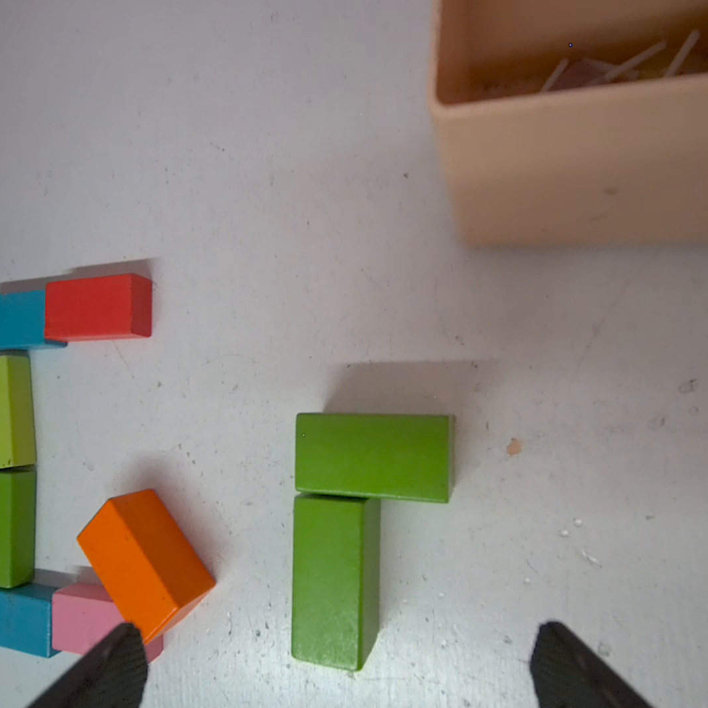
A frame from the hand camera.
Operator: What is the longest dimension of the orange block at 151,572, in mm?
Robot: 62 mm
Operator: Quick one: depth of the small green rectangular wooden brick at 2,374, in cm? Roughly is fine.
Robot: 25 cm
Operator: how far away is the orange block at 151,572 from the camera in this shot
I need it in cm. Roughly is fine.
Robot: 20 cm
